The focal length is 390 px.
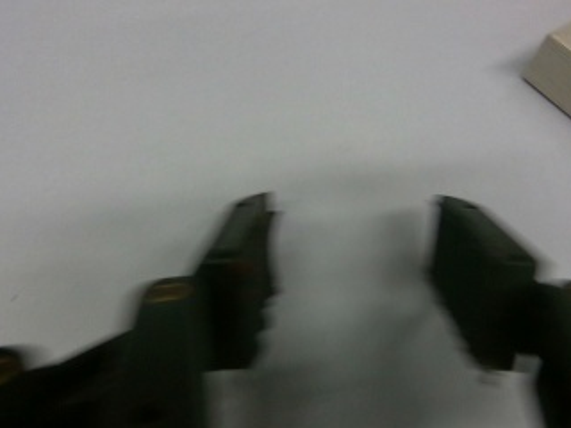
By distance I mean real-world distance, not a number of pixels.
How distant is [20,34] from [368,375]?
18.7 cm

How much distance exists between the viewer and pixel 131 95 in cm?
14.8

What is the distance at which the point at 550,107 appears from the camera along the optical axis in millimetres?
131

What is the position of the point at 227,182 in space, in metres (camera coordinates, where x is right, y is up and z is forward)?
(-0.018, 0.010, 0.126)

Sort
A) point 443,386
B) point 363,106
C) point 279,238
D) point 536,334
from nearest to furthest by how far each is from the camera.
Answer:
point 536,334 → point 443,386 → point 279,238 → point 363,106

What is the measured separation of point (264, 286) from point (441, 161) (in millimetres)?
72

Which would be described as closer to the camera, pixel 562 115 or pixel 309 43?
pixel 562 115

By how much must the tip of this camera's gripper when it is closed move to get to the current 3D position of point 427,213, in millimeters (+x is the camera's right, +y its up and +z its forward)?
(25, 8, 4)

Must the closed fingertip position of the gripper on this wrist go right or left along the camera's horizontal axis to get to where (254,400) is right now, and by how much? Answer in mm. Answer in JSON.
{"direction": "left", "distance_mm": 27}

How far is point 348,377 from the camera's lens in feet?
0.316

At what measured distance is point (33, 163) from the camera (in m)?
0.136

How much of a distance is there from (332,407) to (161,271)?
2.34 inches

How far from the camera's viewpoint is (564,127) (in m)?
0.126

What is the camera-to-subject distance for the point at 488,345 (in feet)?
0.221

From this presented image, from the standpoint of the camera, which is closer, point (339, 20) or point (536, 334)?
point (536, 334)

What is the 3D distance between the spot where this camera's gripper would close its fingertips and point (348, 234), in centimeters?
0.3

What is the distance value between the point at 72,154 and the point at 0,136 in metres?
0.029

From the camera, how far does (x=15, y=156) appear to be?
0.138m

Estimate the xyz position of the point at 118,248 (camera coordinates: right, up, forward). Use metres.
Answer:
(-0.049, -0.010, 0.118)

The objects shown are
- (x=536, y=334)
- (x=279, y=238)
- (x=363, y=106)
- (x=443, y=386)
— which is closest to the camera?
(x=536, y=334)

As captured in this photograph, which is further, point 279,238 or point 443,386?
point 279,238

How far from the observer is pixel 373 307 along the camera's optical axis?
4.09 inches

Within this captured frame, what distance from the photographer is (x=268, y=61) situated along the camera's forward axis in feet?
0.496

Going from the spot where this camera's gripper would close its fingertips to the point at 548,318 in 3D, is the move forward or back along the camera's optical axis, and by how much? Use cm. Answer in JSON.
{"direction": "back", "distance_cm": 5.3}

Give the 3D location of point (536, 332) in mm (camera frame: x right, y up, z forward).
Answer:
(43, -20, 62)

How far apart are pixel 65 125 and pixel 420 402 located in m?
0.144

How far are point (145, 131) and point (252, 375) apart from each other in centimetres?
9.0
